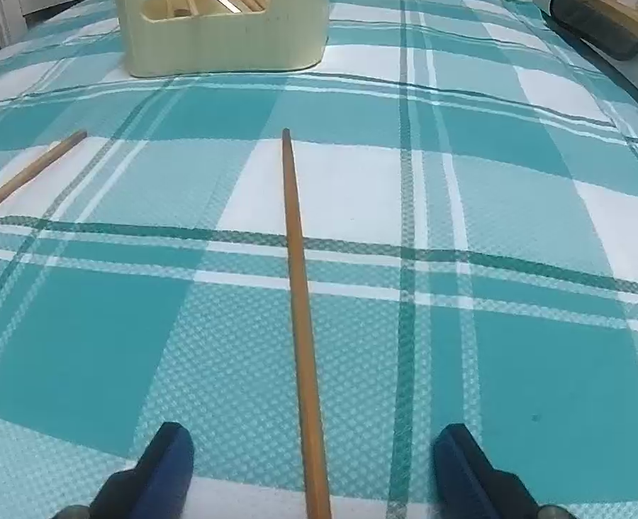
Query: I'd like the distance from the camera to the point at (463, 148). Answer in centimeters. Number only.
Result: 22.9
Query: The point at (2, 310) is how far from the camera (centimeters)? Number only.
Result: 14.6
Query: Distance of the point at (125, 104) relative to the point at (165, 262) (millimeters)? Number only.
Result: 171
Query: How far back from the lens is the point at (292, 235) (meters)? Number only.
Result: 0.174
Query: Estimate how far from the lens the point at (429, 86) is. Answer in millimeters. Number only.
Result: 288
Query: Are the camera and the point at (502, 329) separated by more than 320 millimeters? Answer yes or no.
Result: no
